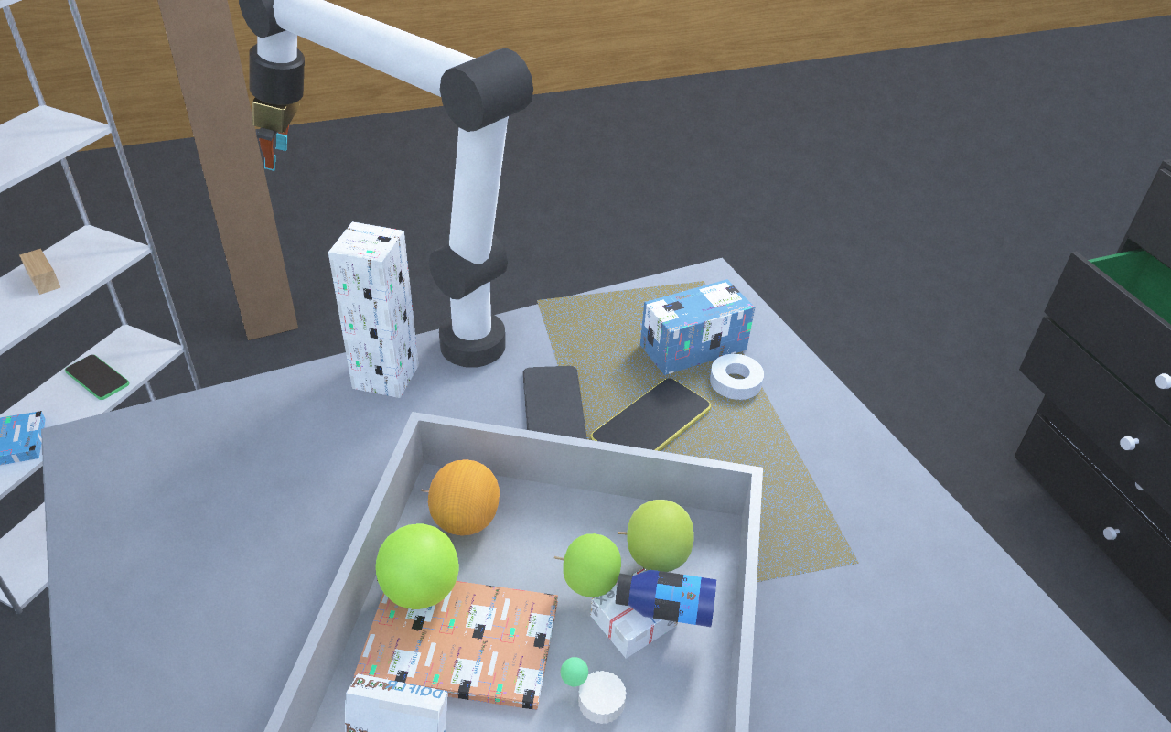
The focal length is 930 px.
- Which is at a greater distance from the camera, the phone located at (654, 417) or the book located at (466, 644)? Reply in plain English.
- That's the phone.
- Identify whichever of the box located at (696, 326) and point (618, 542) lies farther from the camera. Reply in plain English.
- Farther: the box located at (696, 326)
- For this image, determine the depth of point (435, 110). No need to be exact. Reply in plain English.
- Looks like 356 centimetres.
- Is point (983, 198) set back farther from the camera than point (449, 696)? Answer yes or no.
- yes
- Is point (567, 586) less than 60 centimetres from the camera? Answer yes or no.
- no
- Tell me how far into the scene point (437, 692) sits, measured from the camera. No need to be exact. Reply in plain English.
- Roughly 82 centimetres.
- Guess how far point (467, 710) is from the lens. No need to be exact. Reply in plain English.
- Around 88 centimetres.
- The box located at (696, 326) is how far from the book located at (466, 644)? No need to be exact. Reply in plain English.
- About 51 centimetres, straight-line.
